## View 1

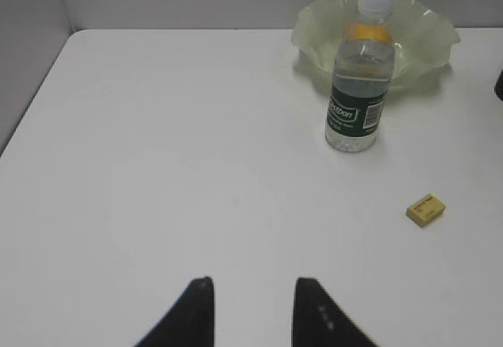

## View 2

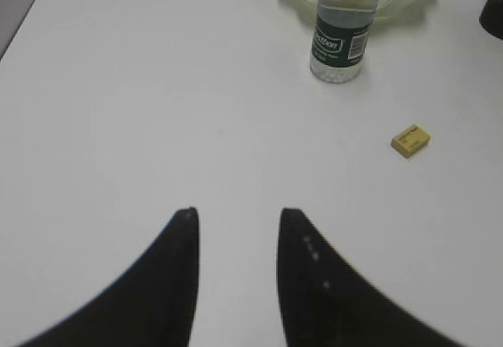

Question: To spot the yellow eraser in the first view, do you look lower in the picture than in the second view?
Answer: Yes.

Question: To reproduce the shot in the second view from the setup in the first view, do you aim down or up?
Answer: Down.

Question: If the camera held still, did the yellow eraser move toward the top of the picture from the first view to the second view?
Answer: Yes.

